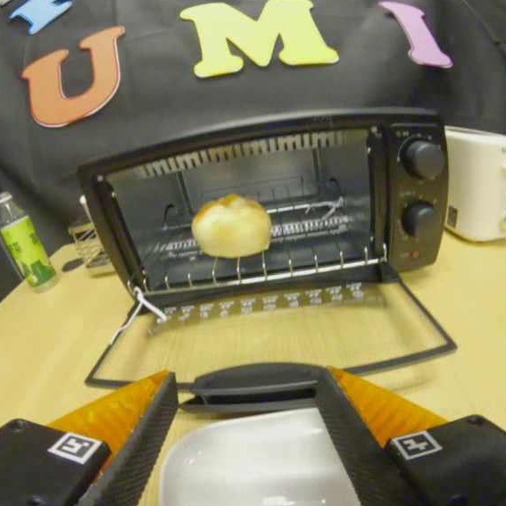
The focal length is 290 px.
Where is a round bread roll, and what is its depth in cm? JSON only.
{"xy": [231, 226], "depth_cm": 24.1}
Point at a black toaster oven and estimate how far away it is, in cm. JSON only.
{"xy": [277, 204], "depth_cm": 43.1}
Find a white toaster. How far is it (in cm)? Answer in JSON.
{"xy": [485, 185], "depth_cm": 24.3}
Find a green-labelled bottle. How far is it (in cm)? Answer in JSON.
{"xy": [24, 242], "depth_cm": 37.9}
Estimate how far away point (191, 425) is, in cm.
17.4
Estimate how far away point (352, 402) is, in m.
0.103
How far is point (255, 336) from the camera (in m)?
0.249
